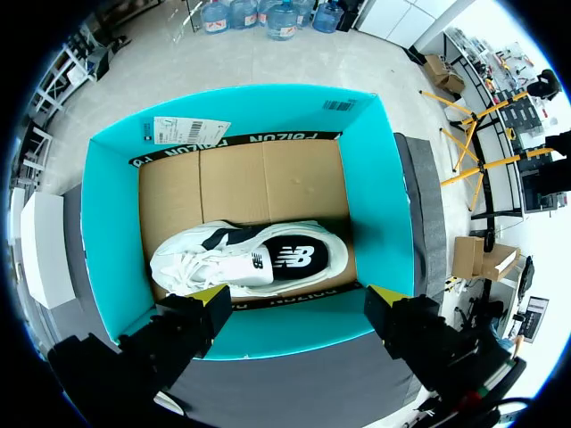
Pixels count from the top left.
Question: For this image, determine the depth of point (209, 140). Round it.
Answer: about 25cm

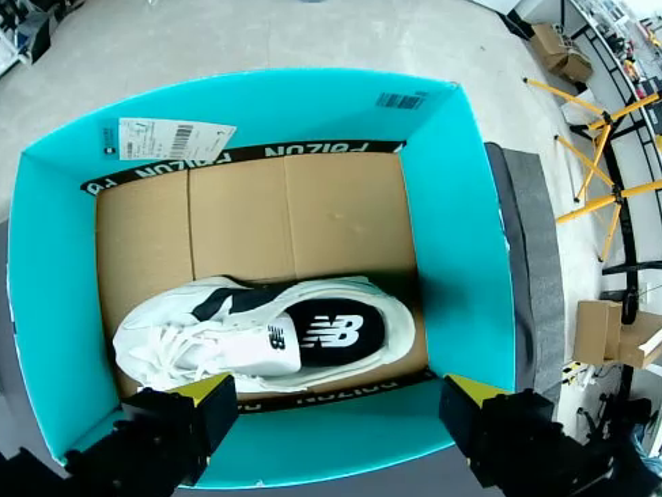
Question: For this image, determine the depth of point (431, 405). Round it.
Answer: about 22cm

